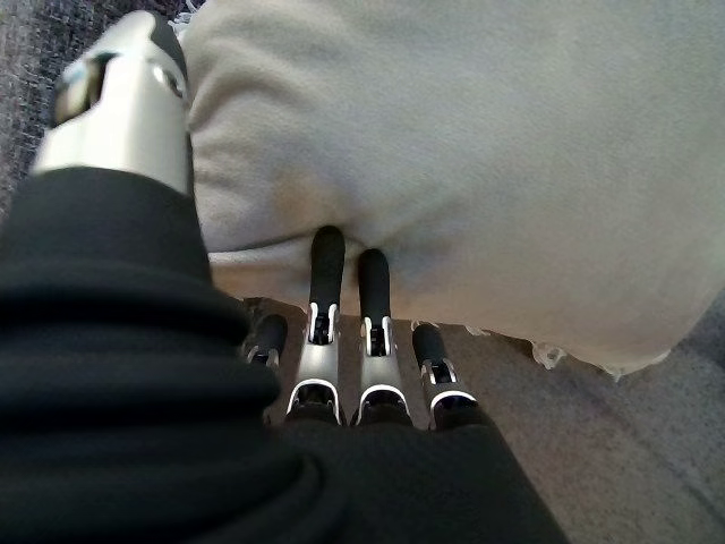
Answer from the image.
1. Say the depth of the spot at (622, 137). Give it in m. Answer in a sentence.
The spot at (622, 137) appears at a camera distance of 0.166 meters.
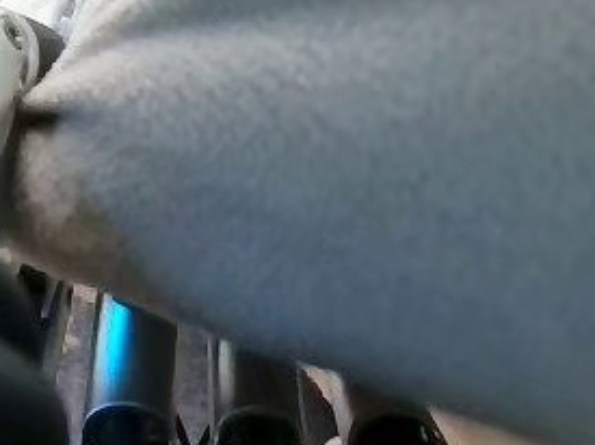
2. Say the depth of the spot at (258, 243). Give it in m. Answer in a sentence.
The spot at (258, 243) appears at a camera distance of 0.074 meters.
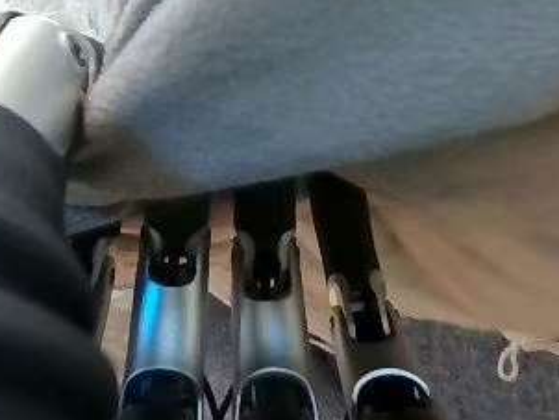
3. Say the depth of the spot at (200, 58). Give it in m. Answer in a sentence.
The spot at (200, 58) appears at a camera distance of 0.080 meters.
